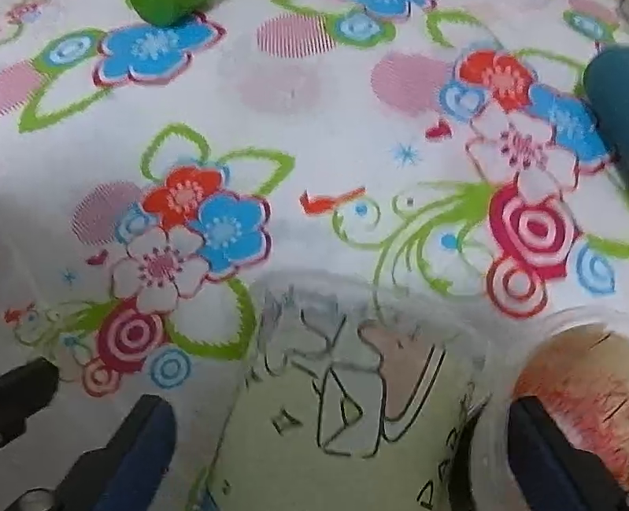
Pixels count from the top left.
### Of pixel [465, 116] and pixel [304, 473], which sits deeper in the scene?
Pixel [465, 116] is further.

### Measure the straight-line distance from pixel [136, 42] to pixel [304, 473].
That's roughly 30.0 cm.

### What's the z-distance of pixel [296, 222] from the camera?
21.4 cm.

### depth check: pixel [72, 372] vs pixel [70, 174], which is farther
Pixel [70, 174] is the more distant one.

### Of the two, pixel [136, 42] and pixel [32, 475], which one is farther back?
Pixel [136, 42] is more distant.

### Measure the straight-line distance from pixel [70, 174] to pixel [465, 116].
That's roughly 21.8 cm.

